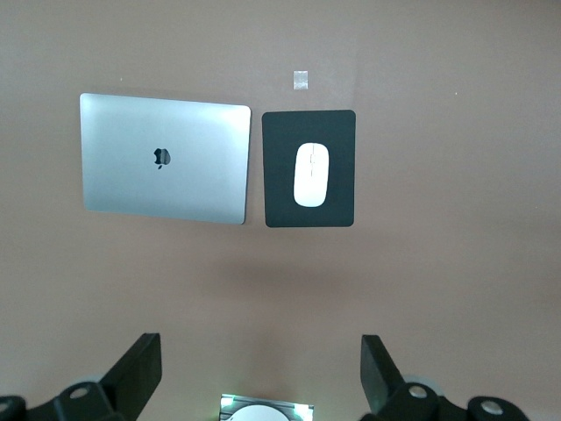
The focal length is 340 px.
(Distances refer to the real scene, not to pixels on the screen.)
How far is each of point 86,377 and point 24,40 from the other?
66.6 centimetres

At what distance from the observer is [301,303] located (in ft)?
2.181

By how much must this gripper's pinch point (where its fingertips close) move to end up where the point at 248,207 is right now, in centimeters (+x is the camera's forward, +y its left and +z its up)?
(46.5, 5.4, 7.5)

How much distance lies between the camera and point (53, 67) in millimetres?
593

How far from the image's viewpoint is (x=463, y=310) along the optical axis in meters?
0.653

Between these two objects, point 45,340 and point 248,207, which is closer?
point 248,207

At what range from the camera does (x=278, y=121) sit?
595 millimetres

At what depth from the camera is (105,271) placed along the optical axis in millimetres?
670

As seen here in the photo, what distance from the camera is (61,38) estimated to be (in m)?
0.582

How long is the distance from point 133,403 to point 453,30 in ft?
2.155

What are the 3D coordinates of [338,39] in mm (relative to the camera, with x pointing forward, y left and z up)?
(562, -92, 290)

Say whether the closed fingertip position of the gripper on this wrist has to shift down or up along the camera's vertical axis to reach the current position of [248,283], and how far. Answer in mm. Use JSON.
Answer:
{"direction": "down", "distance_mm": 73}

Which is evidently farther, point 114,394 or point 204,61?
point 204,61

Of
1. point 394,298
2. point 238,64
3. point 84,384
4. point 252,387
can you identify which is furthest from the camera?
point 252,387

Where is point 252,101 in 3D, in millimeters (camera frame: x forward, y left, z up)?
(589, 54, 196)

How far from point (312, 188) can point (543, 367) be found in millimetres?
586

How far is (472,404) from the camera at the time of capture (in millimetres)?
97

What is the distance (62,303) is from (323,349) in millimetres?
540

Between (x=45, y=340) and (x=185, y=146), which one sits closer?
(x=185, y=146)

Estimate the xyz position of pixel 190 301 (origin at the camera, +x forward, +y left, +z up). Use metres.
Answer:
(0.675, 0.184, -0.173)

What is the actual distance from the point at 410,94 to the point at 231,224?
0.388 meters

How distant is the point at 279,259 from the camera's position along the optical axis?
64.8 cm

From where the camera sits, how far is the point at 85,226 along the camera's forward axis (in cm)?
65.2

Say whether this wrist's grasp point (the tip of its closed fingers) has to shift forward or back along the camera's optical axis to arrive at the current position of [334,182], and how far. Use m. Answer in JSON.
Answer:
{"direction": "forward", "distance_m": 0.448}

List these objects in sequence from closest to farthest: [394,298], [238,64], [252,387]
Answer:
1. [238,64]
2. [394,298]
3. [252,387]

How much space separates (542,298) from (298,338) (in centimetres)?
47.2

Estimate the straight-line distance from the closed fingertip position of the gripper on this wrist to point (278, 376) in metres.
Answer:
0.604
